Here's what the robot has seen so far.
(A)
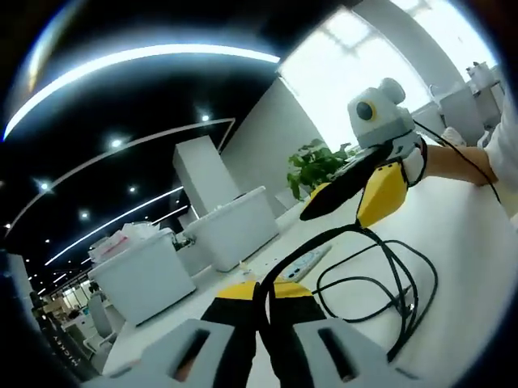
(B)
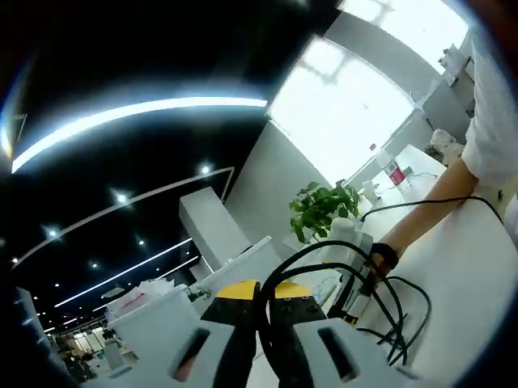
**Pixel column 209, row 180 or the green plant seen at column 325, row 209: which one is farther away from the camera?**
Pixel column 209, row 180.

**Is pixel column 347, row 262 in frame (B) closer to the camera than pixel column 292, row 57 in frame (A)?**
Yes.

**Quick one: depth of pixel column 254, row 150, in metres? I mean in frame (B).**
3.47 m.

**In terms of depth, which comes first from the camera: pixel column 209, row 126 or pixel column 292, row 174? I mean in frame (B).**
Pixel column 209, row 126.

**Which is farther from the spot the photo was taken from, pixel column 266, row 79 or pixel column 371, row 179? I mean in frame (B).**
Pixel column 266, row 79.

